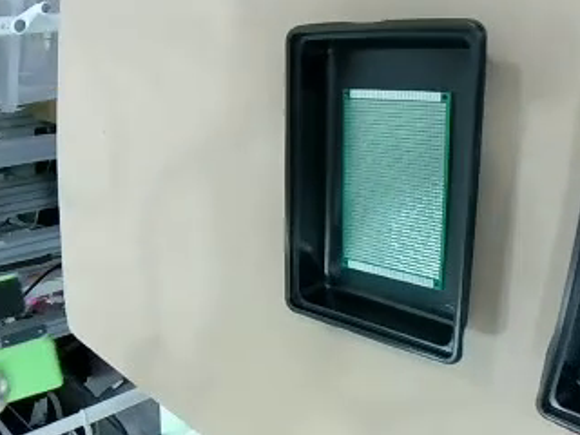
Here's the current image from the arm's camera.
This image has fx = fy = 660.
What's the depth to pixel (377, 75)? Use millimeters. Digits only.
397
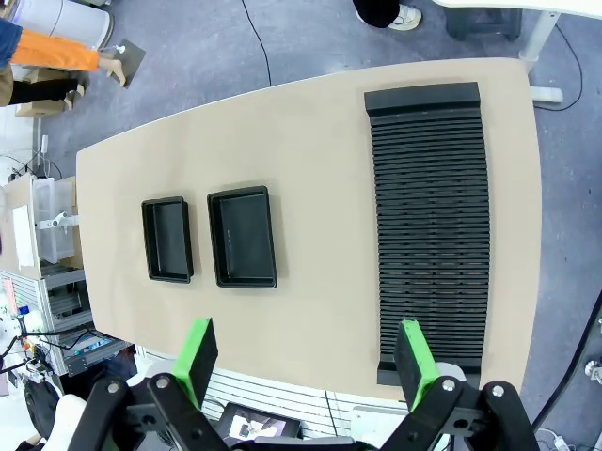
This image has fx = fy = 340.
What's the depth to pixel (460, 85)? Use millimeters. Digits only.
423
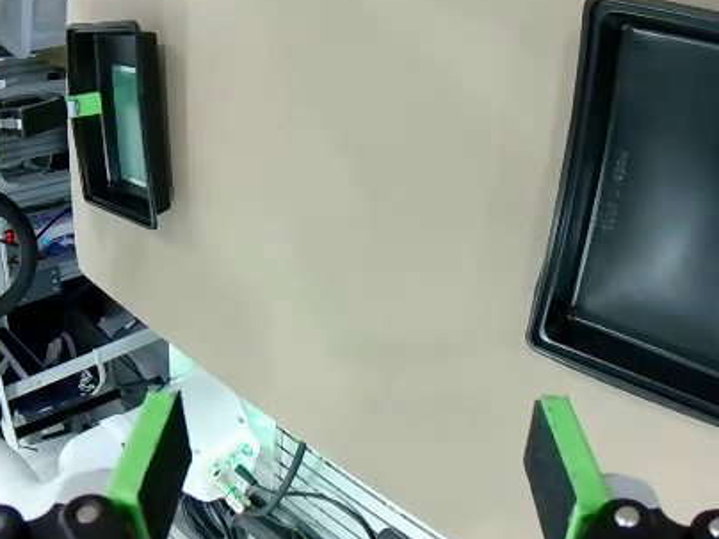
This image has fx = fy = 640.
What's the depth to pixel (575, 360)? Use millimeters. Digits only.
328
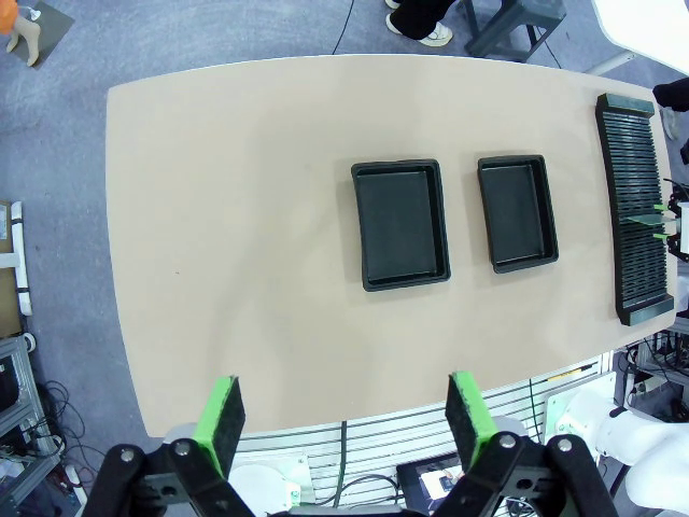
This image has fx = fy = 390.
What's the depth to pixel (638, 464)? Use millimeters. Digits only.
534
